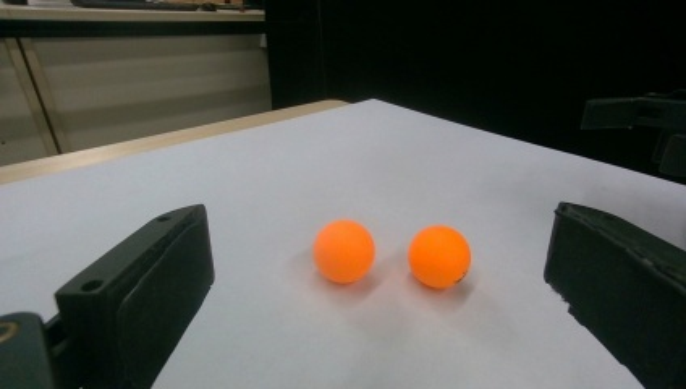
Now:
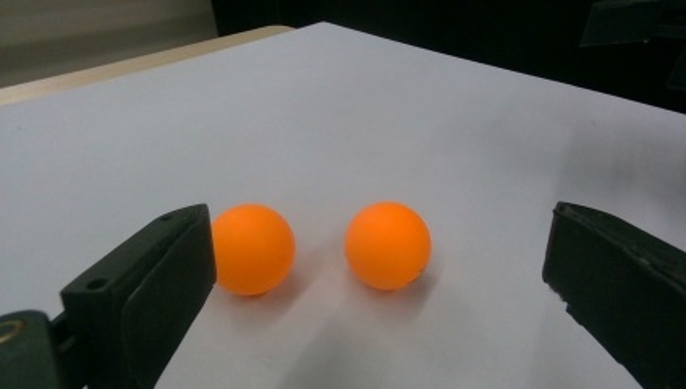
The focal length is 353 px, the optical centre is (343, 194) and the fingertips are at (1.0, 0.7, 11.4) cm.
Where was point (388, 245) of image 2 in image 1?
[441, 252]
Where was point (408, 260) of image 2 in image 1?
[454, 265]
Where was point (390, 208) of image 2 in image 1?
[442, 229]
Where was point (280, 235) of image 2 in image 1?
[365, 242]
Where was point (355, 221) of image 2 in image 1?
[416, 237]
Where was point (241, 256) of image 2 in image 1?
[338, 254]
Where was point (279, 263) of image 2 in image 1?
[363, 261]
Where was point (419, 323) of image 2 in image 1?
[462, 313]
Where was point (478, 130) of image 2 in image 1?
[507, 187]
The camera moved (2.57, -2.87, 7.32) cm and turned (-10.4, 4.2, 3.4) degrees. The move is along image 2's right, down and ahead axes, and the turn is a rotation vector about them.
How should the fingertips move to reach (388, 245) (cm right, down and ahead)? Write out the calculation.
Match in image 1: (441, 252)
Lens distortion: small
Without the rotation = (441, 252) rotated by (10.4, -4.2, -3.4) degrees = (414, 182)
Parallax in y = 182 - 245 = -63 px
Pixels from centre = 182 - 194 = -12 px
Depth = (focal length * move down - pixels from centre * move ahead) / parallax = (353 * (-2.87) - (-12) * 7.32) / (-63) = (-1013.11 - (-87.84)) / (-63) = -925.27 / (-63) = 14.7 cm
Right of the camera = (x - centre x) * depth / focal length = (388 - 343) * 14.7 / 353 = 1.9 cm
Down from the camera = (y - centre y) * depth / focal length = (245 - 194) * 14.7 / 353 = 2.1 cm
Offset = (right, down, depth) - fingertips = (1.9, 2.1, 14.7) - (1.0, 0.7, 11.4) = (0.9, 1.4, 3.3) cm
Between the fingers? no
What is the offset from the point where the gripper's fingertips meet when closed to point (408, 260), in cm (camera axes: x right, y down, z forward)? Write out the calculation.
Match in image 1: (454, 265)
Lens distortion: small
Without the rotation = (454, 265) rotated by (10.4, -4.2, -3.4) degrees = (426, 194)
Parallax in y = 194 - 260 = -66 px
Pixels from centre = 194 - 194 = 0 px
Depth = (focal length * move down - pixels from centre * move ahead) / parallax = (353 * (-2.87) - 0 * 7.32) / (-66) = (-1013.11 - 0) / (-66) = -1013.11 / (-66) = 15.4 cm
Right of the camera = (x - centre x) * depth / focal length = (408 - 343) * 15.4 / 353 = 2.8 cm
Down from the camera = (y - centre y) * depth / focal length = (260 - 194) * 15.4 / 353 = 2.9 cm
Offset = (right, down, depth) - fingertips = (2.8, 2.9, 15.4) - (1.0, 0.7, 11.4) = (1.8, 2.2, 4.0) cm
Between the fingers? no
